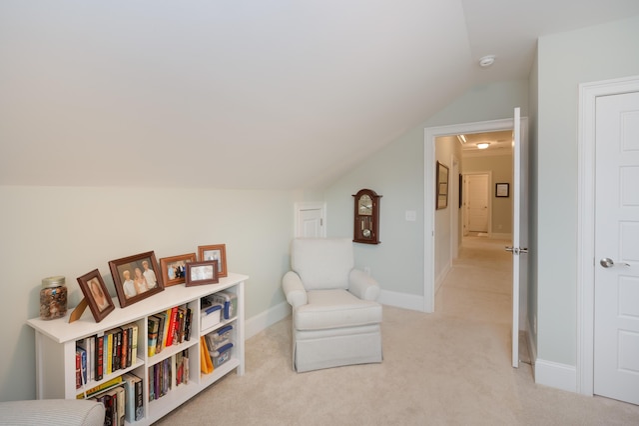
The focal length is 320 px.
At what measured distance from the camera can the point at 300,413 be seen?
1.84 meters

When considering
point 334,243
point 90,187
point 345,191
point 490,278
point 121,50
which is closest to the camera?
point 121,50

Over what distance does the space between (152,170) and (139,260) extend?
529 millimetres

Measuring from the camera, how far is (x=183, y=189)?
7.45 ft

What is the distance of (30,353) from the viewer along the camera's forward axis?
1.55 m

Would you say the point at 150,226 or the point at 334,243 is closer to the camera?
the point at 150,226

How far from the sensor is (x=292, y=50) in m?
1.53

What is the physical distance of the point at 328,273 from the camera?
112 inches

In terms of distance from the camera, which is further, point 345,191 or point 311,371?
point 345,191

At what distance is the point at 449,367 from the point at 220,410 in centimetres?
163

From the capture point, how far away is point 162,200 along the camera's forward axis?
2.13 metres

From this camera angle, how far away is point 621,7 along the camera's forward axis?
1.80 metres

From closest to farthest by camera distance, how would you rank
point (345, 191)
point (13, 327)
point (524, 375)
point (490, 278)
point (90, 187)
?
point (13, 327) → point (90, 187) → point (524, 375) → point (345, 191) → point (490, 278)

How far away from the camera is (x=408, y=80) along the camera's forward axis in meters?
2.36

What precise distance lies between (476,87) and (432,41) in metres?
1.39

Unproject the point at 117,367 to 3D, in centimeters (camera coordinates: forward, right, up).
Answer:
(156, -99, -76)

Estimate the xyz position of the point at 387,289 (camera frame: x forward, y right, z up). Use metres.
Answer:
(3.70, 0.79, -0.89)

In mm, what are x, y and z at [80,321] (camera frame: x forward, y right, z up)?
(1484, -1116, -506)

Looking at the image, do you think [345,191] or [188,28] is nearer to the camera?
[188,28]

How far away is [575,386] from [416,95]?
7.69 ft

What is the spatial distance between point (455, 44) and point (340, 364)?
240 cm

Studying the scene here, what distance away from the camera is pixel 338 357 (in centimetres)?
231

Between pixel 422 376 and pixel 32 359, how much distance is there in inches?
89.5
